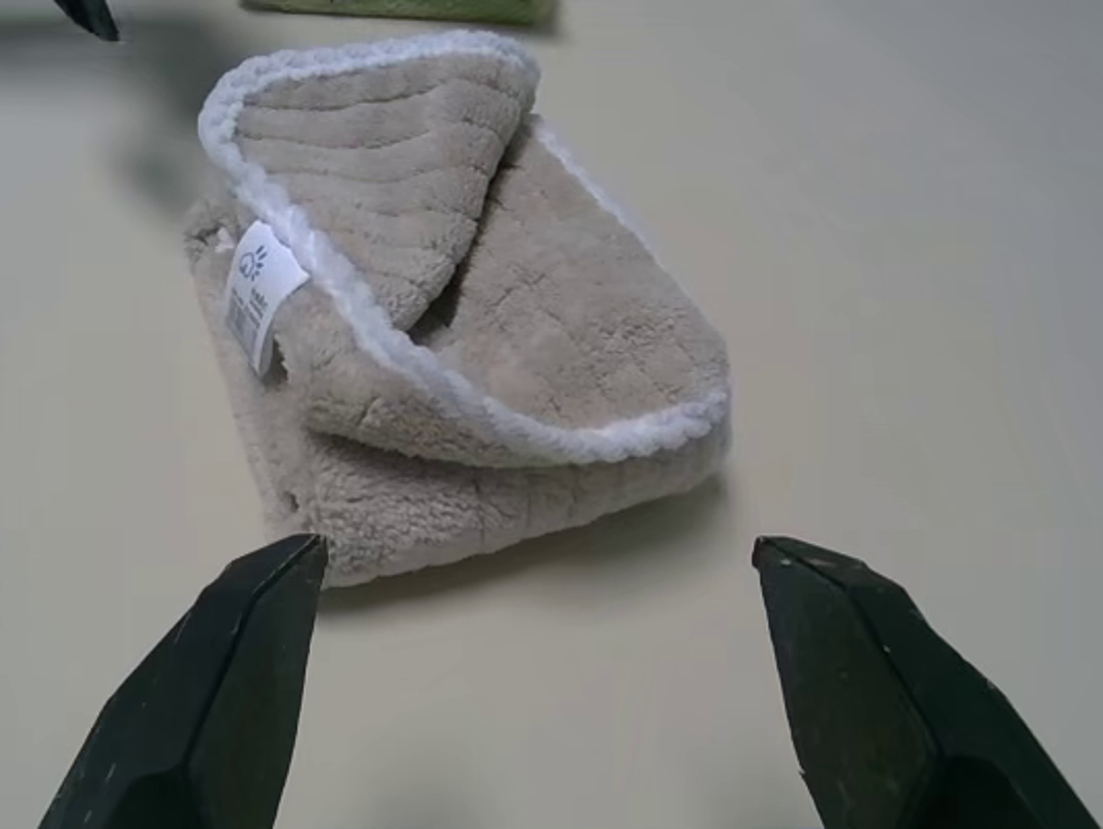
the towel, width Approximately 130 millimetres.
How far is the towel at <548, 321> away from the small white label at <267, 273>? My estimate is 78 millimetres.
What's the camera's distance to the towel? Its depth is about 227 millimetres.
